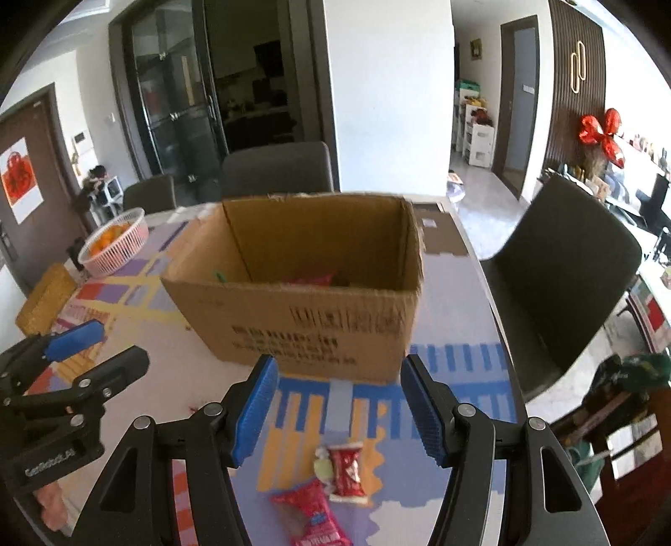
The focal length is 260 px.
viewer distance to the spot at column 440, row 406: 7.7cm
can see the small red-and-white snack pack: YES
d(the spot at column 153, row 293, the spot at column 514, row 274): 89.5cm
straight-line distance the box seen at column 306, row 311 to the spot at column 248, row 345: 10.3cm
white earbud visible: NO
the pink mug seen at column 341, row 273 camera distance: can't see any pink mug
